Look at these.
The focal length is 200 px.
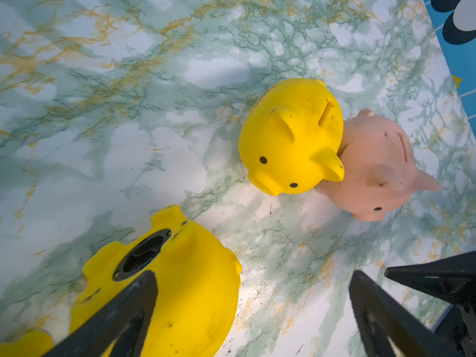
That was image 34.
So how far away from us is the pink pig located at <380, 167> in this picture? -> 18.9 centimeters
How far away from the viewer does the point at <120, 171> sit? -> 20.7 centimeters
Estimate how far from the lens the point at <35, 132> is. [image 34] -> 18.9 centimeters
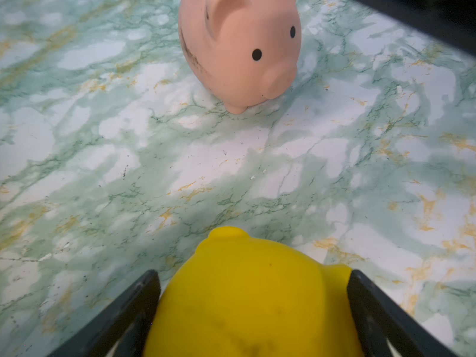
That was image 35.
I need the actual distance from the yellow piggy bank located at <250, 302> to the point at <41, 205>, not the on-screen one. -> 22.0 centimeters
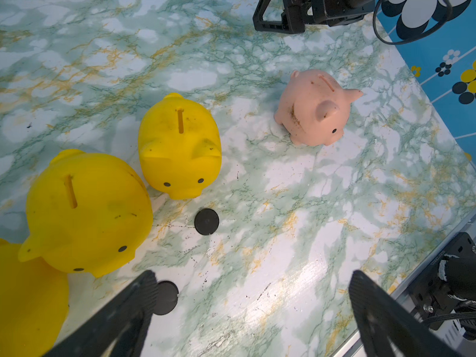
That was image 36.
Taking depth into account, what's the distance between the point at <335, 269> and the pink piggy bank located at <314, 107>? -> 24.4 centimeters
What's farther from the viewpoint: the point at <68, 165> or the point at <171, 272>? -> the point at <171, 272>
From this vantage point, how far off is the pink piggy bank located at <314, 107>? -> 27.6 centimeters
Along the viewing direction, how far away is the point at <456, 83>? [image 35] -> 19.9 centimeters
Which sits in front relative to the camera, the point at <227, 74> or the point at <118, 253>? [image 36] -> the point at <118, 253>
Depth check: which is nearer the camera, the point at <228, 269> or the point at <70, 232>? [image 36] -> the point at <70, 232>
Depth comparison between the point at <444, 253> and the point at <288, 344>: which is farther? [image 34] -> the point at <444, 253>
